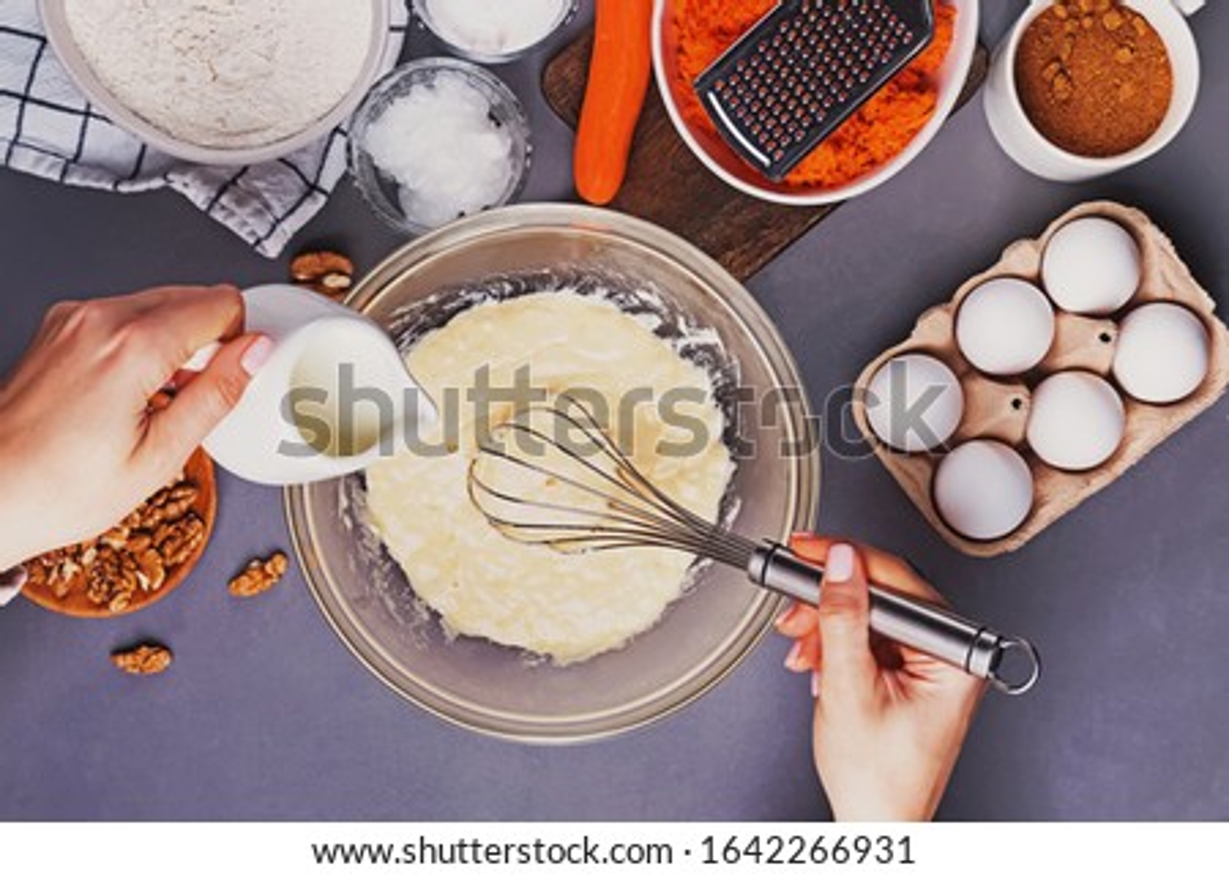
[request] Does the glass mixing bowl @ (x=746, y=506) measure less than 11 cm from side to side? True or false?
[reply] false
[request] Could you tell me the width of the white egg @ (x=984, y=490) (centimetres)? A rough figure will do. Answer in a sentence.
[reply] For the white egg @ (x=984, y=490), the width is 4 cm.
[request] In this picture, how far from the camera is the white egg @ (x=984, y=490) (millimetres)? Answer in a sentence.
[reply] The camera is separated from the white egg @ (x=984, y=490) by 981 mm.
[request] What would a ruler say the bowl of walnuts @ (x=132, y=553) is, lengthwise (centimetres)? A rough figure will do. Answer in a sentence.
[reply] Physically, the bowl of walnuts @ (x=132, y=553) is about 9 cm in length.
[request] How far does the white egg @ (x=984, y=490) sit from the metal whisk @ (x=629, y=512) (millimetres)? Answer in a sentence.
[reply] The real-world distance between the metal whisk @ (x=629, y=512) and the white egg @ (x=984, y=490) is approximately 156 mm.
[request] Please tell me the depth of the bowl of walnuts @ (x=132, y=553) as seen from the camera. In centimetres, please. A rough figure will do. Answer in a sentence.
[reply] The bowl of walnuts @ (x=132, y=553) is at a depth of 100 cm.
